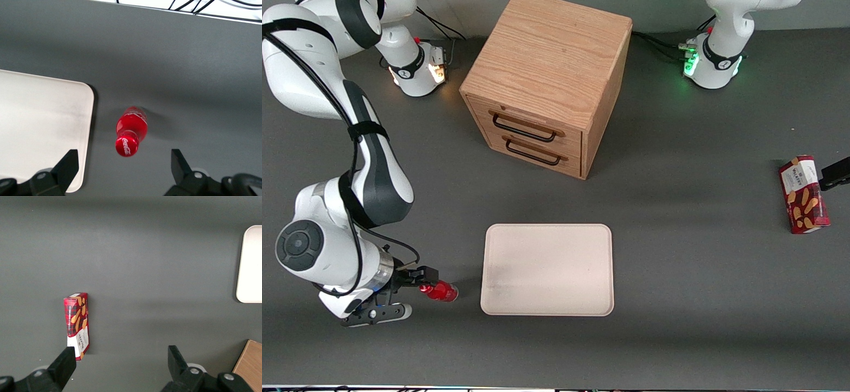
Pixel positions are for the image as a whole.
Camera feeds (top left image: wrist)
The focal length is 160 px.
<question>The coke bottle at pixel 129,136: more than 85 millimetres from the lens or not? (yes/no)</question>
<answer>Yes.</answer>
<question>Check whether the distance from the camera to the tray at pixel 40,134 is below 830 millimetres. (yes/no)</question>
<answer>Yes.</answer>
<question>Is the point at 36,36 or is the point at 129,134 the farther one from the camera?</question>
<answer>The point at 36,36.</answer>
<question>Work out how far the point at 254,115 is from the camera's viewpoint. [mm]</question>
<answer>354 millimetres.</answer>
